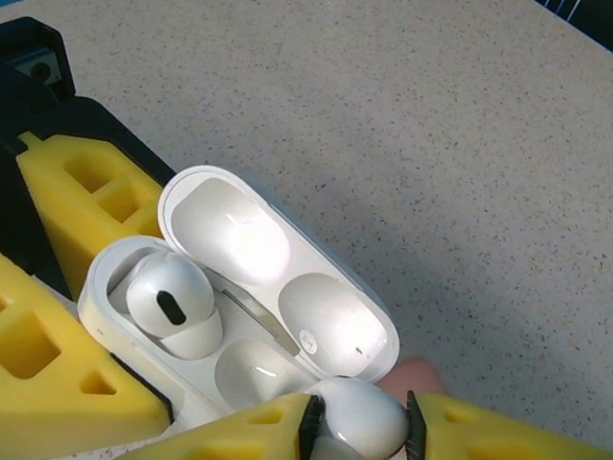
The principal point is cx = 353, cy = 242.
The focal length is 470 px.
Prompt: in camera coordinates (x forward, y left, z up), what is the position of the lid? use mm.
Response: (97, 29, 5)

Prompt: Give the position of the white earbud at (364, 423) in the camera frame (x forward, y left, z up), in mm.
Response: (82, -2, -32)

